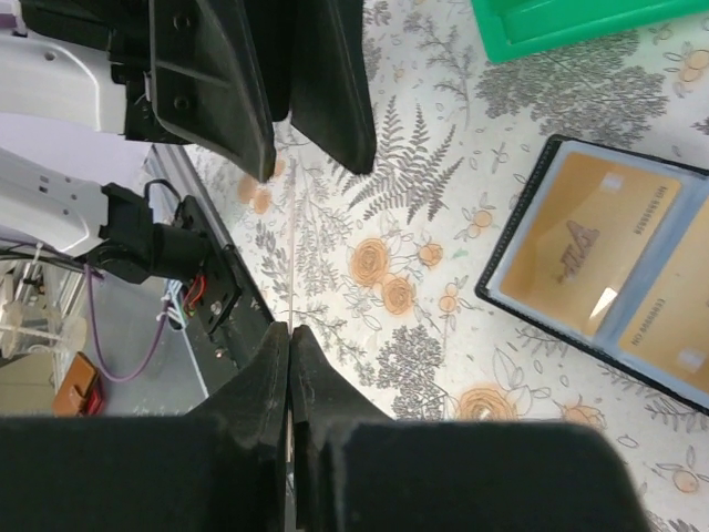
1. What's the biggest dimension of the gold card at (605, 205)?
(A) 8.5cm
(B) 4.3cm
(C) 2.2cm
A
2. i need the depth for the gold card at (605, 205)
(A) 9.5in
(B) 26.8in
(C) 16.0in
A
